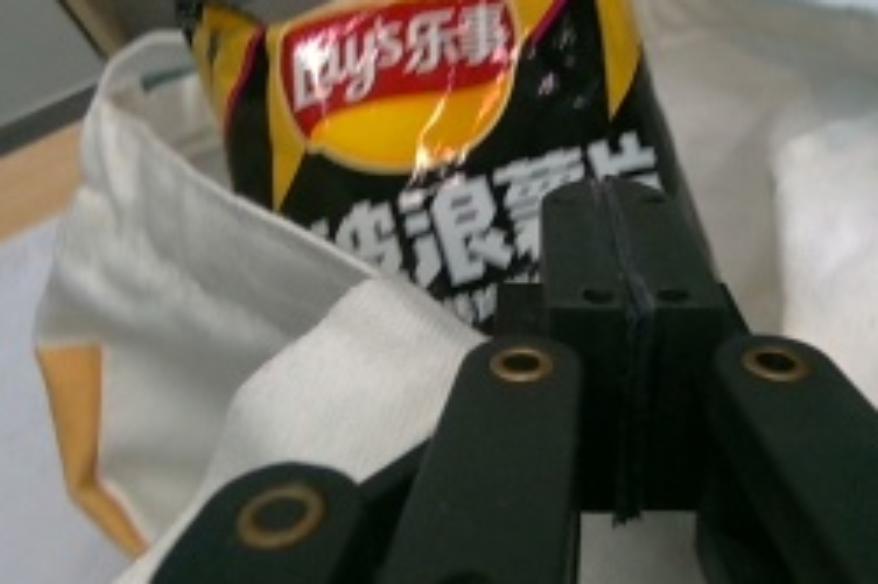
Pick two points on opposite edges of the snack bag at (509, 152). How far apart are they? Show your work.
True span ≈ 10.0 cm
Opposite edges: (234, 174), (666, 141)
Span in the image = √((666 - 234)² + (174 - 141)²) = 433 px
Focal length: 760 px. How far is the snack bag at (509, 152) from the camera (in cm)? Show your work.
Distance = focal length × true span / span in the image = 760 × 10.0 / 433 = 17.6 cm
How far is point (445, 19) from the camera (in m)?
0.18
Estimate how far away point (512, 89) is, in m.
0.18
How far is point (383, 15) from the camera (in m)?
0.18
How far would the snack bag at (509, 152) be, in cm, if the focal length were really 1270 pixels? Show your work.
Distance = focal length × true span / span in the image = 1270 × 10.0 / 433 = 29.3 cm
